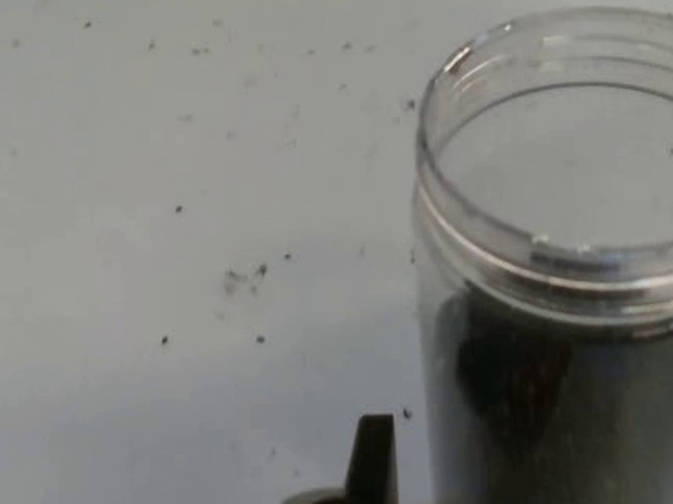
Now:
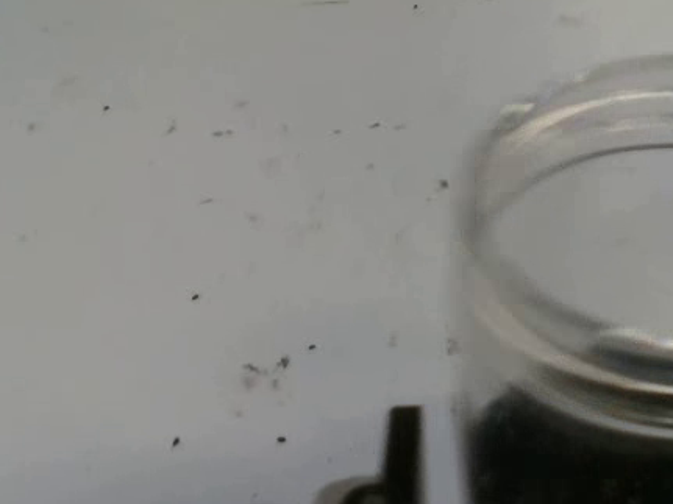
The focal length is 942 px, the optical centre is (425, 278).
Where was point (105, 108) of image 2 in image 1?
[86, 25]
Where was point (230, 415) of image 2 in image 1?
[214, 317]
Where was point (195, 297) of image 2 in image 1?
[179, 208]
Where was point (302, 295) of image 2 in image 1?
[278, 208]
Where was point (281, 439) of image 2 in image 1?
[261, 339]
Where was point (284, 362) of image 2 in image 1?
[263, 270]
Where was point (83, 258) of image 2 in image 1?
[71, 171]
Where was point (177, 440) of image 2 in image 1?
[165, 340]
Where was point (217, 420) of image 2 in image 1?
[202, 321]
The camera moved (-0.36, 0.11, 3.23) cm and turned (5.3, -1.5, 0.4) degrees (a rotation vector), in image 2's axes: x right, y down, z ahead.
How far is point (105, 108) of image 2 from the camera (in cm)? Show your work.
Same point in image 1: (86, 25)
Lens distortion: small
Corrected for the turn = (86, 25) rotated by (-5.3, 1.5, -0.4) degrees = (119, 120)
Disparity in x = 119 − 105 = 14 px
Pixels from centre = 119 − 425 = -306 px
Depth = (focal length × move right − pixels from centre × move ahead) ÷ disparity = (942 × (-0.36) − (-306) × 3.23) ÷ 14 = (-339.12 − (-988.38)) ÷ 14 = 649.26 ÷ 14 = 46.4 cm
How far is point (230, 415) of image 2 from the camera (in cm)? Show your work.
Same point in image 1: (214, 317)
Lens distortion: small
Corrected for the turn = (214, 317) rotated by (-5.3, 1.5, -0.4) degrees = (239, 406)
Disparity in x = 239 − 230 = 9 px, too small to triangulate
Depth ≈ 33.0 cm
